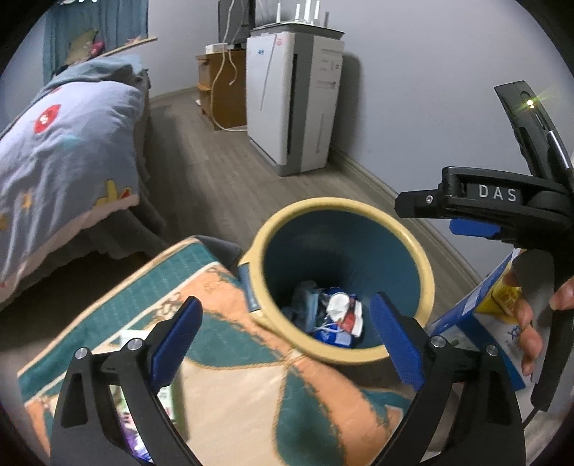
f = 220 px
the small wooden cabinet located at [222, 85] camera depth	0.979 m.
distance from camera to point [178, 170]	0.874 m.
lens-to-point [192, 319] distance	0.095 m.
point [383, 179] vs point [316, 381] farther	Point [383, 179].
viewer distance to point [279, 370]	0.209 m.
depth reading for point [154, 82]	1.825 m.
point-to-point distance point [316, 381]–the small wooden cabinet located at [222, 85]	1.322 m.
